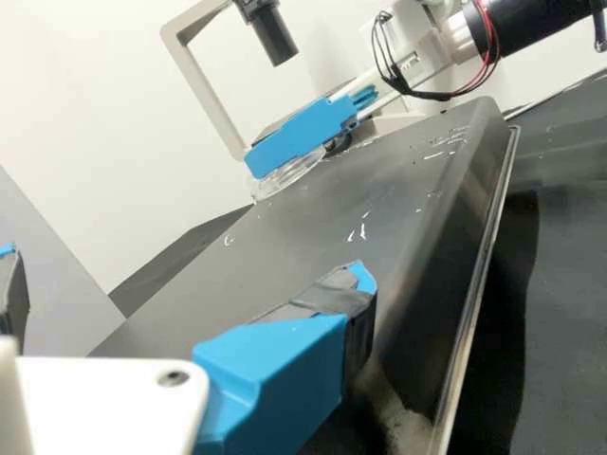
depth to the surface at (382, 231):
0.242 metres
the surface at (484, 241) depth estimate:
0.253 metres
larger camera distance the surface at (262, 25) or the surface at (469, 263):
The surface at (262, 25)
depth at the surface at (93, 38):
1.001 metres
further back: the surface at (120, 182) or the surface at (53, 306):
The surface at (120, 182)
